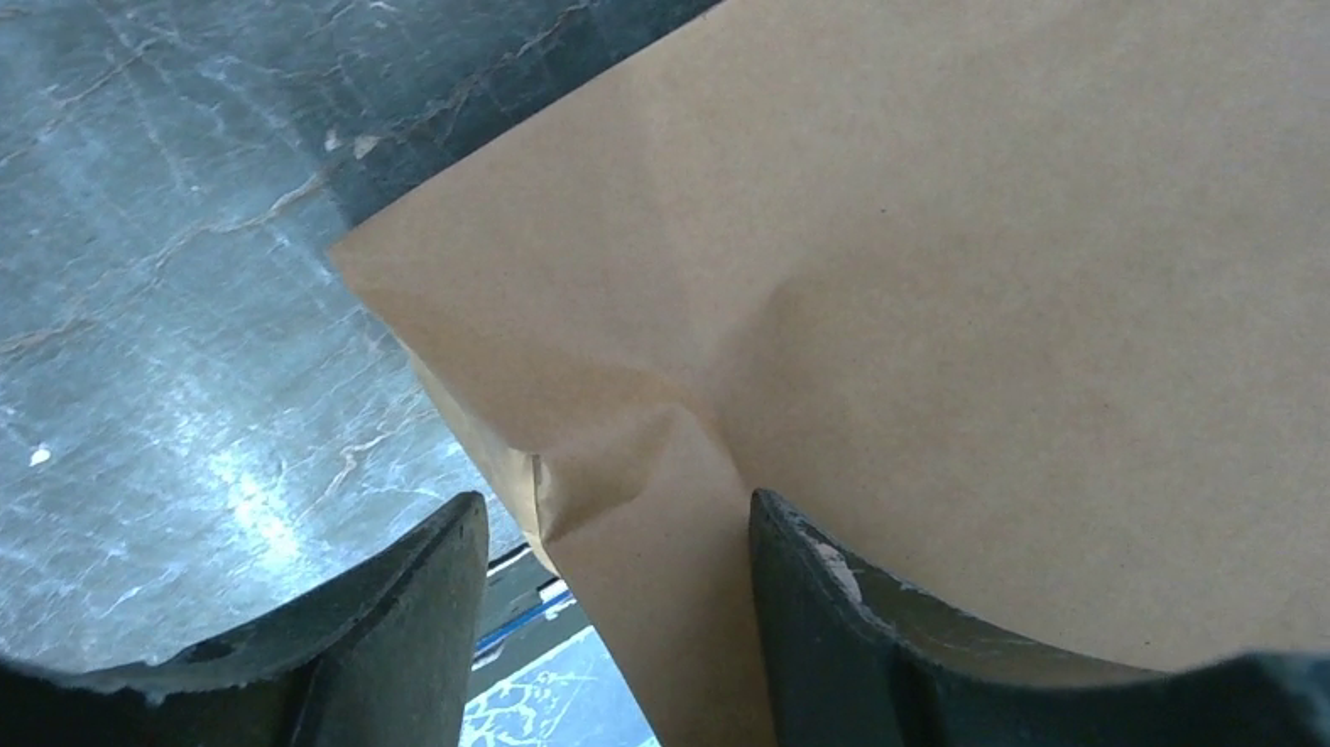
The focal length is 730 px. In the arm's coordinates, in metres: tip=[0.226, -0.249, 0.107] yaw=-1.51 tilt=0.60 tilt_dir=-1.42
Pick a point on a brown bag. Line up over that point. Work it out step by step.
Brown bag: pixel (996, 305)
Going straight down, the gripper lands at: (615, 498)
Gap right in the image ≈ 0.094 m
Gap up in the image ≈ 0.016 m
Image right, in the arm's axes = (cos(yaw), sin(yaw)) = (cos(-1.51), sin(-1.51)) = (0.061, -0.998)
Image up, in the arm's axes = (-sin(yaw), cos(yaw)) = (0.998, 0.061)
Move = gap right × image right + gap up × image up = 0.094 × (0.061, -0.998) + 0.016 × (0.998, 0.061) = (0.022, -0.093) m
Target = tip + move = (0.226, -0.249) + (0.022, -0.093) = (0.248, -0.342) m
Distance to move = √(0.022² + (-0.093)²) = 0.096 m
Lined up already (within 0.02 m)? 0.096 ≥ 0.02, so no
